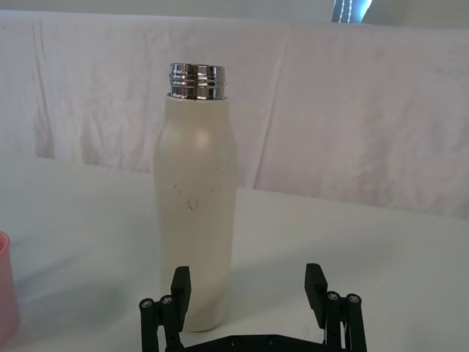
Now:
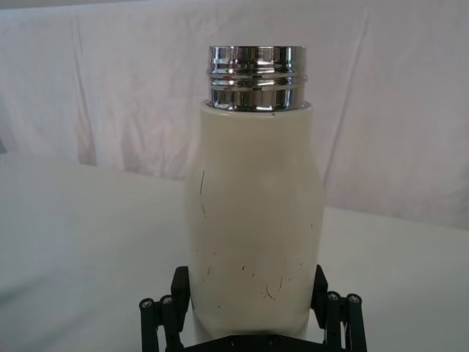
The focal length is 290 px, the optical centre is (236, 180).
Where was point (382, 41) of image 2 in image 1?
[297, 62]
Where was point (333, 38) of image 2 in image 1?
[261, 57]
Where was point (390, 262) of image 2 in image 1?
[299, 223]
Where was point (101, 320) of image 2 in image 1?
[76, 264]
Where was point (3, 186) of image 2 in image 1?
out of view
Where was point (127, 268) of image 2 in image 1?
[94, 232]
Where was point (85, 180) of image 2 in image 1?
[47, 170]
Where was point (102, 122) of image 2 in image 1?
[63, 119]
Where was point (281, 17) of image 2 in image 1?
[222, 38]
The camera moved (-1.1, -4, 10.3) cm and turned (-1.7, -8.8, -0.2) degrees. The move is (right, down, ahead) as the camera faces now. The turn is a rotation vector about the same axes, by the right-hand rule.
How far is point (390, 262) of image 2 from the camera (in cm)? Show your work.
Same point in image 1: (299, 223)
Lens distortion: small
Corrected for the turn = (299, 223) rotated by (1.7, 8.8, 0.2) degrees = (347, 216)
Shift in y = 216 − 262 = -46 px
Pixels from centre = 216 − 180 = 36 px
Depth = (focal length × move down − pixels from centre × move ahead) / shift = (290 × (-4) − 36 × 10.3) / (-46) = (-1160 − 370.8) / (-46) = -1530.8 / (-46) = 33.3 cm
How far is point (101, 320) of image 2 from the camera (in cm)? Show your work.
Same point in image 1: (76, 264)
Lens distortion: small
Corrected for the turn = (76, 264) rotated by (1.7, 8.8, 0.2) degrees = (131, 249)
Shift in y = 249 − 320 = -71 px
Pixels from centre = 249 − 180 = 69 px
Depth = (focal length × move down − pixels from centre × move ahead) / shift = (290 × (-4) − 69 × 10.3) / (-71) = (-1160 − 710.7) / (-71) = -1870.7 / (-71) = 26.3 cm
